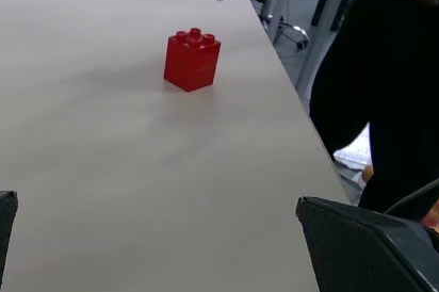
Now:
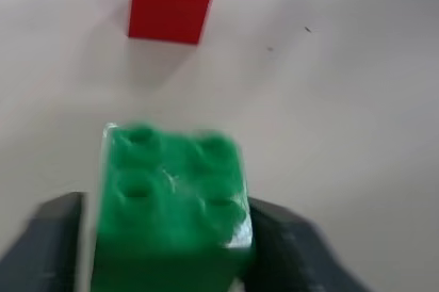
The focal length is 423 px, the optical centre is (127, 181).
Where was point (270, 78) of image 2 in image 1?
[73, 129]
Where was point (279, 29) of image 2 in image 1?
[93, 107]
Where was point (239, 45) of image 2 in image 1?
[65, 113]
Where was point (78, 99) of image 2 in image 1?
out of view
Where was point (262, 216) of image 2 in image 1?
on the gripper
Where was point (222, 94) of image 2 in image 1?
[41, 135]
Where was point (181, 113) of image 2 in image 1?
[12, 142]
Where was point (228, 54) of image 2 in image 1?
[55, 117]
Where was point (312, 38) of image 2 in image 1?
[111, 112]
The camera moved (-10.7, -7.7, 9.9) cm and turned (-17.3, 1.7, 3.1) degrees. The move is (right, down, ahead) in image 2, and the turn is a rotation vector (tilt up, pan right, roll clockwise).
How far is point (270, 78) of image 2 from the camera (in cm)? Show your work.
Same point in image 1: (73, 129)
Lens distortion: small
Without the rotation = (73, 129) rotated by (17.3, -1.7, -3.1) degrees = (48, -7)
Parallax in x = 48 − 270 = -222 px
Pixels from centre = 48 − 127 = -79 px
Depth = (focal length × move right − pixels from centre × move ahead) / parallax = (423 × (-10.7) − (-79) × 9.9) / (-222) = (-4526.1 − (-782.1)) / (-222) = -3744 / (-222) = 16.9 cm
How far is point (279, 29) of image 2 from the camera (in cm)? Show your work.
Same point in image 1: (93, 107)
Lens distortion: small
Without the rotation = (93, 107) rotated by (17.3, -1.7, -3.1) degrees = (68, -34)
Parallax in x = 68 − 279 = -211 px
Pixels from centre = 68 − 127 = -59 px
Depth = (focal length × move right − pixels from centre × move ahead) / parallax = (423 × (-10.7) − (-59) × 9.9) / (-211) = (-4526.1 − (-584.1)) / (-211) = -3942 / (-211) = 18.7 cm
